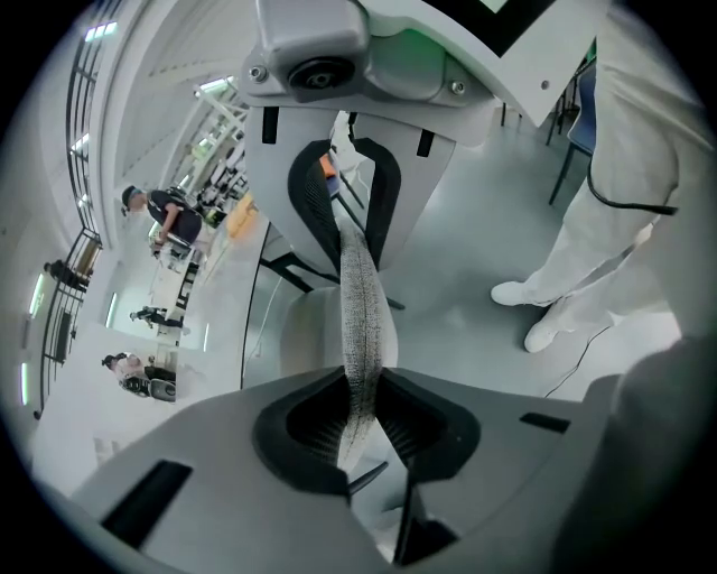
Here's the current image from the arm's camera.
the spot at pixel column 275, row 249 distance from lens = 72.1 inches
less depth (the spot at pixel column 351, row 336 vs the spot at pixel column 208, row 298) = the spot at pixel column 351, row 336
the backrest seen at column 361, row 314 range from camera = 3.4 inches
